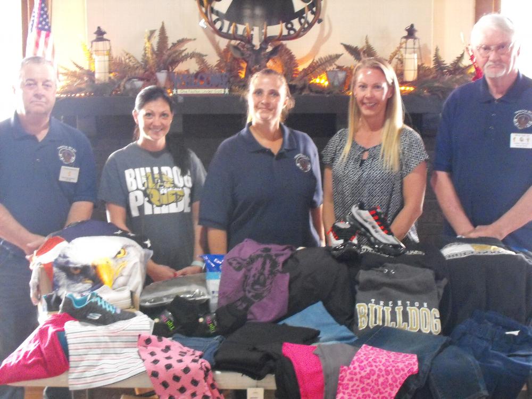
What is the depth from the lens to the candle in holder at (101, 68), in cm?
427.7
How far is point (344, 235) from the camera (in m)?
2.449
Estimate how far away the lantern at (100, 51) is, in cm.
430.1
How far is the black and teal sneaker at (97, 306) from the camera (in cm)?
212.3
